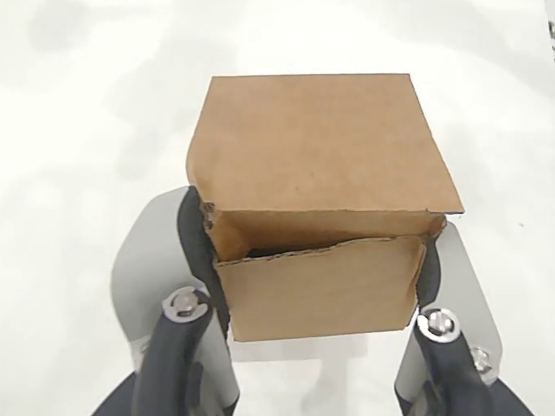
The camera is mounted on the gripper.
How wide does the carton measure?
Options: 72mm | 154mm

72mm

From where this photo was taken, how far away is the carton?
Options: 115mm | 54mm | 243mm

115mm

